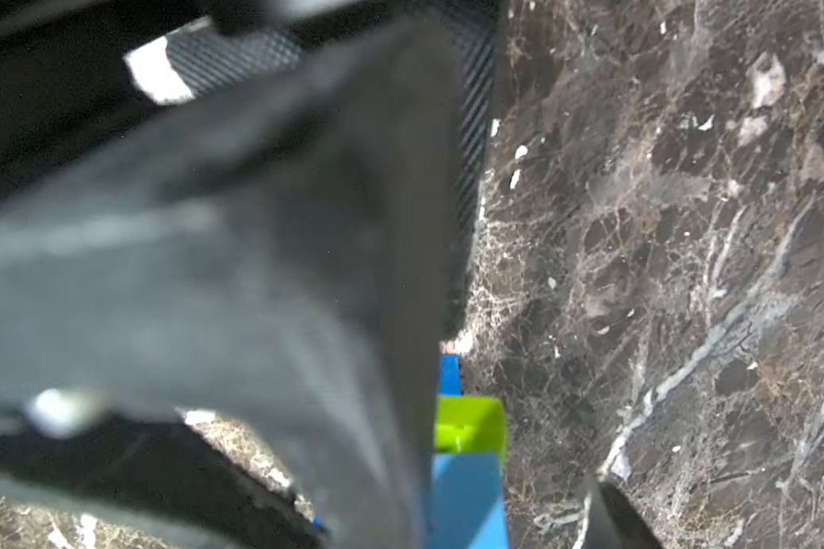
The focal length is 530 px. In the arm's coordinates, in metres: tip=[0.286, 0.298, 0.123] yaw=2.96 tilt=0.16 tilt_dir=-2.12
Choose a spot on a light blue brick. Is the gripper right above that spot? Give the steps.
Light blue brick: at (469, 525)
Where the gripper would land: (434, 511)
Error right in the picture ≈ 0.005 m
Error up in the picture ≈ 0.004 m
Picture right, in the arm's axes = (cos(yaw), sin(yaw)) = (cos(2.96), sin(2.96)) = (-0.984, 0.181)
Picture up, in the arm's axes = (-sin(yaw), cos(yaw)) = (-0.181, -0.984)
Move = error right × picture right + error up × picture up = 0.005 × (-0.984, 0.181) + 0.004 × (-0.181, -0.984) = (-0.006, -0.003) m
Goal = tip + move = (0.286, 0.298) + (-0.006, -0.003) = (0.280, 0.295) m
Length of the move = √((-0.006)² + (-0.003)²) = 0.007 m
Lined up (within 0.02 m)? 0.007 < 0.02, so yes
